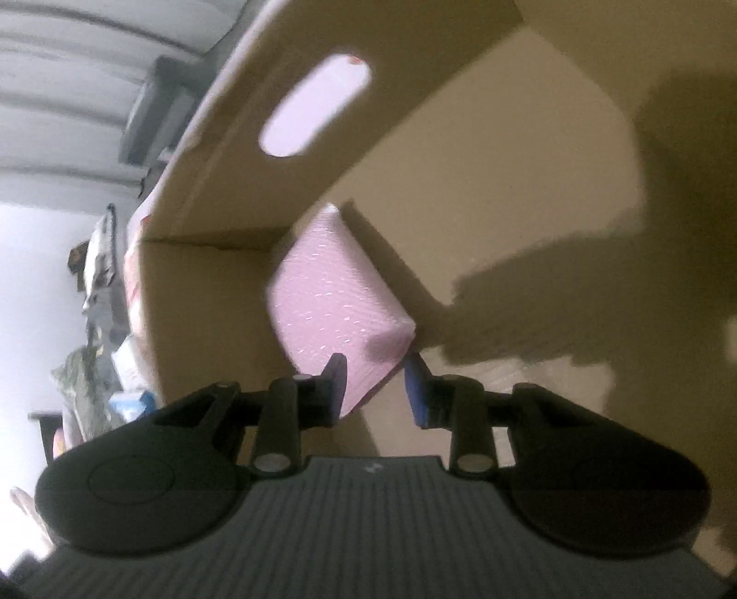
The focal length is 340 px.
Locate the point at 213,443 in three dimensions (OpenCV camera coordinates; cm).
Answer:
(-3.4, 3.3, 6.0)

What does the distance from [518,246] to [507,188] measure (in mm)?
28

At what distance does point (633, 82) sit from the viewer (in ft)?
0.321

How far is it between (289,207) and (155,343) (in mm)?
123

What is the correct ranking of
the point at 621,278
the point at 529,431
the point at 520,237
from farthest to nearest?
the point at 520,237 → the point at 621,278 → the point at 529,431

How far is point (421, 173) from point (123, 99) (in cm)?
248.3

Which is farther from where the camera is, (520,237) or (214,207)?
(214,207)

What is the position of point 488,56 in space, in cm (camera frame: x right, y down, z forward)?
(6.3, -12.7, 15.5)

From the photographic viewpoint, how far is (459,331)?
16.7 cm

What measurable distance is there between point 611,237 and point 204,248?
240 millimetres

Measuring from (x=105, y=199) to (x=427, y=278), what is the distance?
298.2 centimetres

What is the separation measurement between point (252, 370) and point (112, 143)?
267.7 cm

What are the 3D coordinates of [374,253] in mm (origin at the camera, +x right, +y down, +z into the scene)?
(-1, -17, 198)

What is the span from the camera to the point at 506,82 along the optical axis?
0.150 metres

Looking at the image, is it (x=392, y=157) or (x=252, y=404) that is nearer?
(x=252, y=404)

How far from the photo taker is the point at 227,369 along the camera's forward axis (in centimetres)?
18.8

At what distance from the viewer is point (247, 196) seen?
7.88 inches

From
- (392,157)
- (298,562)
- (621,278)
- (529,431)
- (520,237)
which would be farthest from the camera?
(392,157)

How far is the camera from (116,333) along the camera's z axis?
18.70 inches

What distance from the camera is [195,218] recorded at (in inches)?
7.65

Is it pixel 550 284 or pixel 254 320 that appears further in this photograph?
pixel 254 320

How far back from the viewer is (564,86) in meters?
0.131

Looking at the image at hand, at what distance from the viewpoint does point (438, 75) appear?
0.544ft
